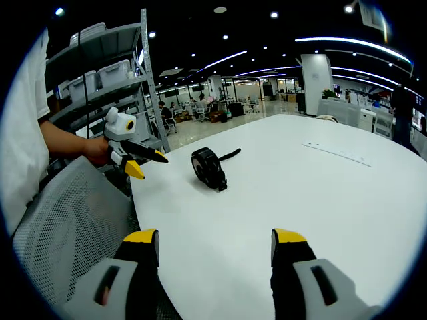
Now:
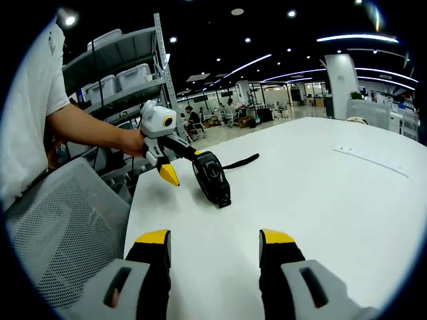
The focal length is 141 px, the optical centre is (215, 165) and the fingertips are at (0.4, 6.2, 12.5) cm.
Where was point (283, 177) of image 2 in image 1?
[263, 167]
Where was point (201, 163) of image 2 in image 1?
[203, 157]
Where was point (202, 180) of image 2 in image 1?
[203, 170]
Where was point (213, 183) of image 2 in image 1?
[213, 173]
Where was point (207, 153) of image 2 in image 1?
[206, 149]
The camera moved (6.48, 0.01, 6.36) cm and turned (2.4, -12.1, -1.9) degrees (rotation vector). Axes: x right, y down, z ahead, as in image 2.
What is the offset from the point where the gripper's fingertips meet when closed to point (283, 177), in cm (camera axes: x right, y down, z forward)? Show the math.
Match in image 1: (263, 167)
Lens distortion: too large to triangulate
Depth by eye ≈ 27.6 cm
Right of the camera ≈ 14.5 cm
Down from the camera ≈ 2.6 cm
From the fingertips = (right, down, depth) - fingertips = (14.5, 2.6, 27.6) - (0.4, 6.2, 12.5) = (14.1, -3.6, 15.1) cm
Would the fingertips close on that exact spot? no
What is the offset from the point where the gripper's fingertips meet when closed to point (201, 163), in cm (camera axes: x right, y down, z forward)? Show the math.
Match in image 1: (203, 157)
Lens distortion: small
Without the rotation = (203, 157) rotated by (-2.4, 12.1, 1.9) degrees = (233, 163)
Shift in x = 233 - 201 = 32 px
Pixels from centre = 233 - 215 = 18 px
Depth = (focal length × move right - pixels from centre × move ahead) / shift = (141 × 6.48 - 18 × 6.36) / 32 = (913.68 - 114.48) / 32 = 799.2 / 32 = 25.0 cm
Right of the camera ≈ -2.6 cm
Down from the camera ≈ -0.2 cm
From the fingertips = (right, down, depth) - fingertips = (-2.6, -0.2, 25.0) - (0.4, 6.2, 12.5) = (-3.0, -6.4, 12.5) cm
Would the fingertips close on that exact spot? no
